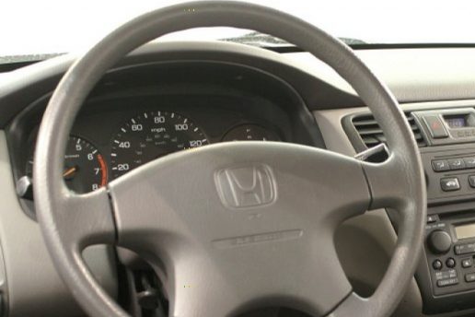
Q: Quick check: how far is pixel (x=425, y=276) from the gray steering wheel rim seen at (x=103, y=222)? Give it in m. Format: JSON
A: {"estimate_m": 0.448}
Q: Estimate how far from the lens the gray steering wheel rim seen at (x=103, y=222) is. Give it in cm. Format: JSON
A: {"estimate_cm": 113.1}
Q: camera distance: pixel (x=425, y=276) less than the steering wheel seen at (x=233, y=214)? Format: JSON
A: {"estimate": false}
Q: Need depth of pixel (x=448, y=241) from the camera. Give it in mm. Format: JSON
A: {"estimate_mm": 1428}
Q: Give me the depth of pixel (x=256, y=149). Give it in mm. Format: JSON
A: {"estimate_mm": 1203}
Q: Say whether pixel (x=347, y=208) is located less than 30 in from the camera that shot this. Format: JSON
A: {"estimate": false}
